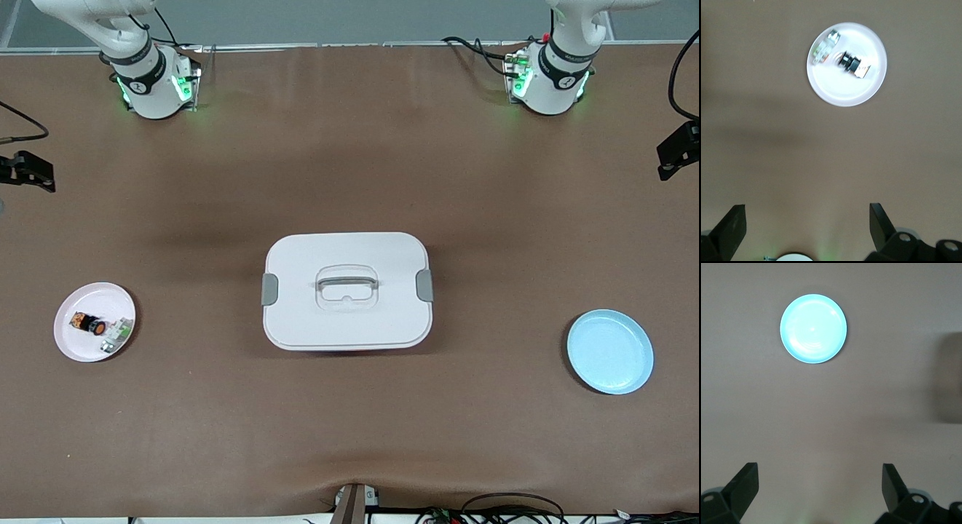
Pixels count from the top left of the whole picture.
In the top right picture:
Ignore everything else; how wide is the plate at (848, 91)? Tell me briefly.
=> Approximately 7.4 inches.
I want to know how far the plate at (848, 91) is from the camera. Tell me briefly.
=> 20.2 inches.
